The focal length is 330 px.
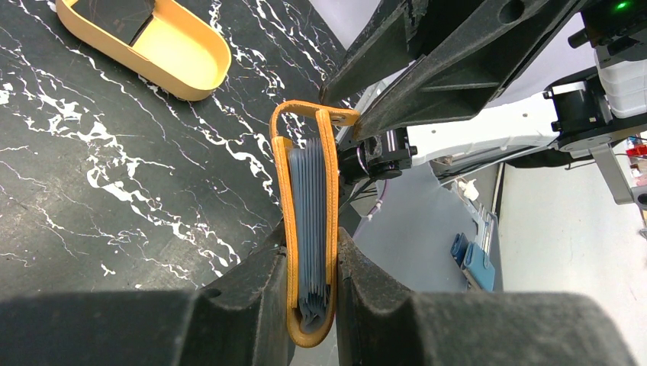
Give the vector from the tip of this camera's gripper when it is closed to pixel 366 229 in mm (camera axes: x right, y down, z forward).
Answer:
(93, 63, 462)

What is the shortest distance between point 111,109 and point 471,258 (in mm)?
745

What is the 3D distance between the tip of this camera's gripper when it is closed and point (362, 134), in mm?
50

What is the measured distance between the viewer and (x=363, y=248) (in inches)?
23.37

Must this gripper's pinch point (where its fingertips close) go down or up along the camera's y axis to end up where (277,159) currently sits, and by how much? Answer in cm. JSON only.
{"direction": "up", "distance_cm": 2.6}

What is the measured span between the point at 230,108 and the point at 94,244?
0.249 metres

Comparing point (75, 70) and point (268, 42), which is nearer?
point (75, 70)

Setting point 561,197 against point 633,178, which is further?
point 561,197

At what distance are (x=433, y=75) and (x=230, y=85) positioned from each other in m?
0.398

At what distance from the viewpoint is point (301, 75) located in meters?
0.598

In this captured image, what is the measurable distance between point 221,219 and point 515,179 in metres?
3.336

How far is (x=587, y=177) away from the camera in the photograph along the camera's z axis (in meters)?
2.567

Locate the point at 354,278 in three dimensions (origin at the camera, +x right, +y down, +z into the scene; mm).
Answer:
(9, 23, 81)

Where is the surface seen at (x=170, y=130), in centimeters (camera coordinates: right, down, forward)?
(-18.6, -7.1, 41.5)

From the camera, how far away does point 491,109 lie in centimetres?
45.7

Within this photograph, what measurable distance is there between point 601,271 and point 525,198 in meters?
0.906

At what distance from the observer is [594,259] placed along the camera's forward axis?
2.120m

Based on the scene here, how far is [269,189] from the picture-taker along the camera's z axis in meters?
0.492

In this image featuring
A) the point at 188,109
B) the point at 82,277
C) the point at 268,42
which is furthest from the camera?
the point at 268,42

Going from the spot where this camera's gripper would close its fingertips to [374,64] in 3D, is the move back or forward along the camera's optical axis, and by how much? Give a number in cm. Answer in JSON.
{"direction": "forward", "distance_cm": 2.0}

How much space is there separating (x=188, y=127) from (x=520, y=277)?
8.712 feet

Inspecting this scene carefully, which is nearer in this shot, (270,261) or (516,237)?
(270,261)

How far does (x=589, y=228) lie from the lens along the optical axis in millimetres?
2278

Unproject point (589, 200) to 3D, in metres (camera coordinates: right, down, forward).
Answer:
(2.021, 0.110, 2.420)

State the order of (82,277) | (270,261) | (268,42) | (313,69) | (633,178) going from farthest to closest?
1. (633,178)
2. (313,69)
3. (268,42)
4. (82,277)
5. (270,261)

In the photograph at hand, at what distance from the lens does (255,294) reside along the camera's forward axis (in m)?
0.069

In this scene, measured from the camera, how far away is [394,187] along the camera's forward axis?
69.9 centimetres
